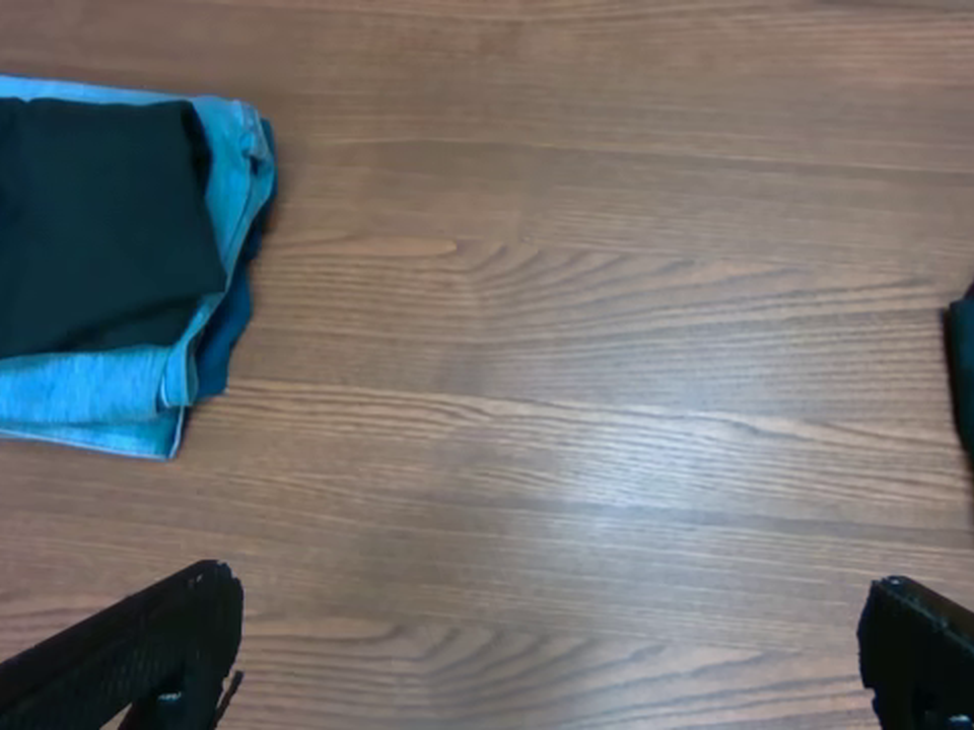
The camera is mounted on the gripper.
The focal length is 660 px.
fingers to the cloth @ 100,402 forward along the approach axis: 29.7 cm
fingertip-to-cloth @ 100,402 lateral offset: left: 29.4 cm
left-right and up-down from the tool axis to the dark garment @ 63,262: left: 30.0 cm; down: 4.6 cm
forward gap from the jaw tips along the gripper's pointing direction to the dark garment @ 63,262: 31.3 cm
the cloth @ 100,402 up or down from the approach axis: down
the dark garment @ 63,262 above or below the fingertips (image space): above
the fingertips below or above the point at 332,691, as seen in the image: above
